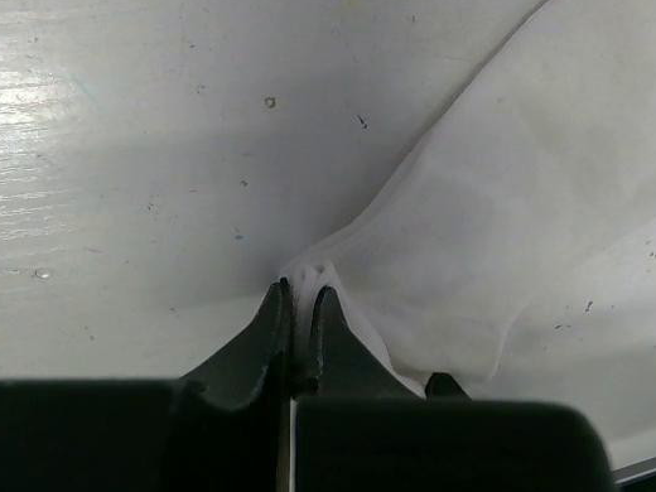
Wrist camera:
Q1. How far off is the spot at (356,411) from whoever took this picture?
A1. I'd estimate 3.3cm.

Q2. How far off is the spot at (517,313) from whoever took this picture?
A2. I'd estimate 20.3cm.

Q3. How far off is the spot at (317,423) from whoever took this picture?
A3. I'd estimate 3.3cm.

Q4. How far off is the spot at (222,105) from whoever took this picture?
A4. I'd estimate 11.7cm.

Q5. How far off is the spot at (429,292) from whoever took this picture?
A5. I'd estimate 17.8cm.

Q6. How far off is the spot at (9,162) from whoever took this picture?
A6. I'd estimate 11.1cm.

